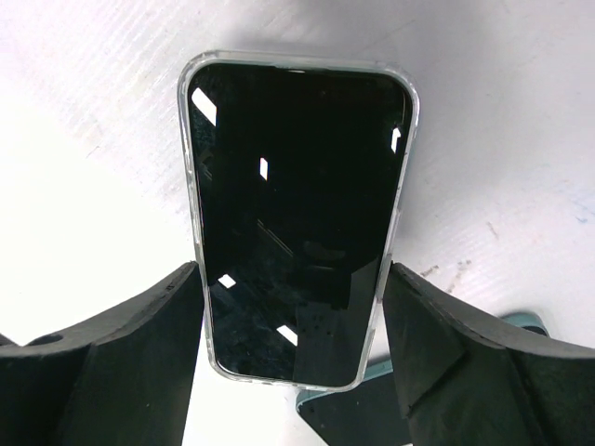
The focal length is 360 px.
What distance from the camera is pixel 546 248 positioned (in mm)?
161

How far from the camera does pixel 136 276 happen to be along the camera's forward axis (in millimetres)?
191

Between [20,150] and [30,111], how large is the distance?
0.02 metres

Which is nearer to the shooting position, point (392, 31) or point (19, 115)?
point (392, 31)

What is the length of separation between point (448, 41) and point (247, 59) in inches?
2.84

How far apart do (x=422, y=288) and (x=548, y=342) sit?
41mm

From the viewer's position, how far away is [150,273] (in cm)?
18.9

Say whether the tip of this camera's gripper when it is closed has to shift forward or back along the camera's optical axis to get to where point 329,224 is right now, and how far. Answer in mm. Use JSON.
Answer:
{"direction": "back", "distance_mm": 23}

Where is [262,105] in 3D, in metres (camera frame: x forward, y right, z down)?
(0.110, -0.011, -0.037)

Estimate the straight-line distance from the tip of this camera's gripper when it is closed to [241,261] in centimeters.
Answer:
2.4

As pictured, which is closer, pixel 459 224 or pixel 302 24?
pixel 302 24

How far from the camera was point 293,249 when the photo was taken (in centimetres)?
13.2

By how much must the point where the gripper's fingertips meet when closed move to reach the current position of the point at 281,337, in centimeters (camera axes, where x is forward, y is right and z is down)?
(0.3, -0.6, 3.0)

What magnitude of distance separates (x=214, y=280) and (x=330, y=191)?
5.8cm

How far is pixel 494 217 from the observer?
6.16 inches

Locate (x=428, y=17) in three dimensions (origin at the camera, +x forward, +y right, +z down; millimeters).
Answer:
(123, 45, -72)

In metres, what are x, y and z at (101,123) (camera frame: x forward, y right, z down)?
(0.152, -0.084, -0.044)

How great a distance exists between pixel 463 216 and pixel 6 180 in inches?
8.34

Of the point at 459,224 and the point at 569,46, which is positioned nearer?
the point at 569,46

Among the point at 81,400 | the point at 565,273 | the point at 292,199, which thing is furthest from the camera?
the point at 565,273

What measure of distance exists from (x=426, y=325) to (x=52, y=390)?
86mm

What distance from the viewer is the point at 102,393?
6.6 cm

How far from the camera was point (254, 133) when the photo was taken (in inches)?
4.50

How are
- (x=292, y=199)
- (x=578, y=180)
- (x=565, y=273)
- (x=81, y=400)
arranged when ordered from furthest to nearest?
(x=565, y=273) → (x=578, y=180) → (x=292, y=199) → (x=81, y=400)

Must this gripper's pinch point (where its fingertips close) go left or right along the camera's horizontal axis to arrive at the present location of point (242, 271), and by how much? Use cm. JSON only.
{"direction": "left", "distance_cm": 2.0}

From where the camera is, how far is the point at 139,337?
82 millimetres

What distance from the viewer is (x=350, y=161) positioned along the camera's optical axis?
4.58 inches
